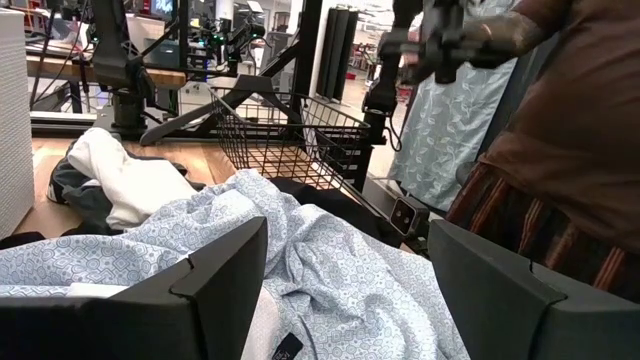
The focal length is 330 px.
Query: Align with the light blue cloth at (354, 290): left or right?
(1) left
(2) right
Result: 2
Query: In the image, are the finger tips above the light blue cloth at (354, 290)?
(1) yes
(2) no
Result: 1
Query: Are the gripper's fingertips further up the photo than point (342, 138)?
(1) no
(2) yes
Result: 1
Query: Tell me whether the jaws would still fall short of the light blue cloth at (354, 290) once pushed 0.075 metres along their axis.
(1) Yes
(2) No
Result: 1
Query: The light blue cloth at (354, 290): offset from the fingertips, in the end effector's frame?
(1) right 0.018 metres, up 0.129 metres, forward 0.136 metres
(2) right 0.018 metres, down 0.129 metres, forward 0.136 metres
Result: 2
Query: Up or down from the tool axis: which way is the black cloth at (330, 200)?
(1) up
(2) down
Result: 2
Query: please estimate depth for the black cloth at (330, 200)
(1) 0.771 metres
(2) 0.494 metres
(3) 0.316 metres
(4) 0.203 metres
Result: 2
